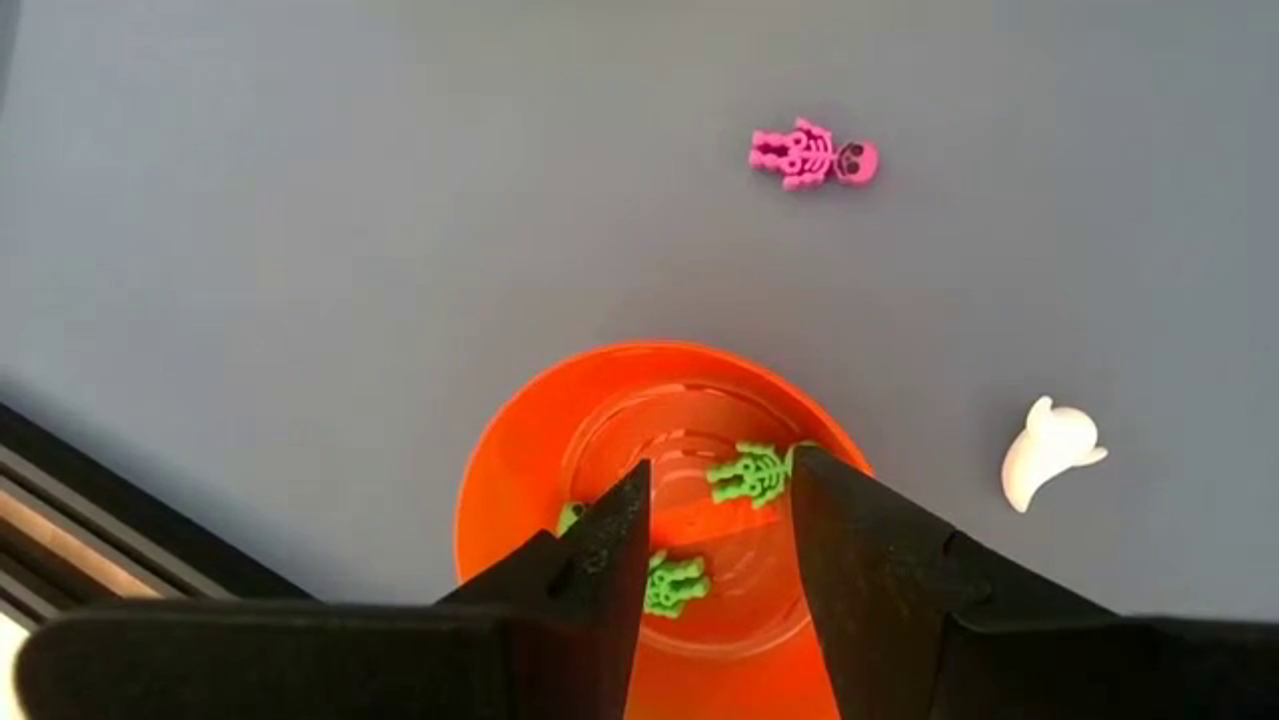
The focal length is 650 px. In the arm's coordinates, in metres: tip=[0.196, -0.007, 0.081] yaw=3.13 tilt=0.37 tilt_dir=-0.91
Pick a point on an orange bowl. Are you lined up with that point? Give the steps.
Orange bowl: pixel (660, 401)
Going straight down, the gripper lands at: (747, 413)
Error right in the picture ≈ -0.026 m
Error up in the picture ≈ 0.003 m
Picture right, in the arm's axes = (cos(yaw), sin(yaw)) = (cos(3.13), sin(3.13)) = (-1.000, 0.012)
Picture up, in the arm's axes = (-sin(yaw), cos(yaw)) = (-0.012, -1.000)
Move = error right · picture right + error up · picture up = -0.026 · (-1.000, 0.012) + 0.003 · (-0.012, -1.000) = (0.026, -0.003) m
Target = tip + move = (0.196, -0.007) + (0.026, -0.003) = (0.222, -0.010) m
Distance to move = √(0.026² + (-0.003)²) = 0.026 m
Lined up (within 0.02 m)? 0.026 ≥ 0.02, so no
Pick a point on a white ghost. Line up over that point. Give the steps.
White ghost: pixel (1054, 447)
Going straight down, the gripper lands at: (747, 413)
Error right in the picture ≈ 0.081 m
Error up in the picture ≈ -0.006 m
Picture right, in the arm's axes = (cos(yaw), sin(yaw)) = (cos(3.13), sin(3.13)) = (-1.000, 0.012)
Picture up, in the arm's axes = (-sin(yaw), cos(yaw)) = (-0.012, -1.000)
Move = error right · picture right + error up · picture up = 0.081 · (-1.000, 0.012) + (-0.006) · (-0.012, -1.000) = (-0.081, 0.007) m
Target = tip + move = (0.196, -0.007) + (-0.081, 0.007) = (0.115, 0.000) m
Distance to move = √((-0.081)² + 0.007²) = 0.081 m
Lined up before moving (within 0.02 m)? 0.081 ≥ 0.02, so no
